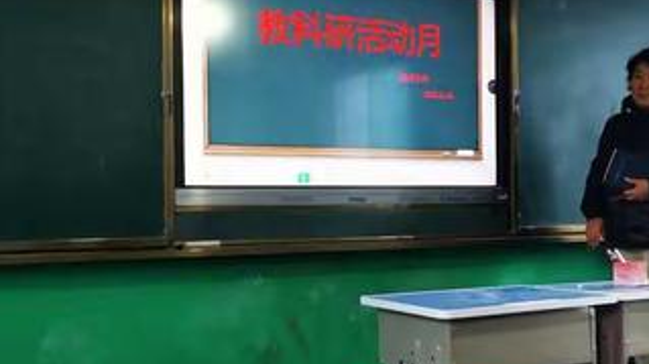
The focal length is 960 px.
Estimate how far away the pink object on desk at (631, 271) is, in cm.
333.4
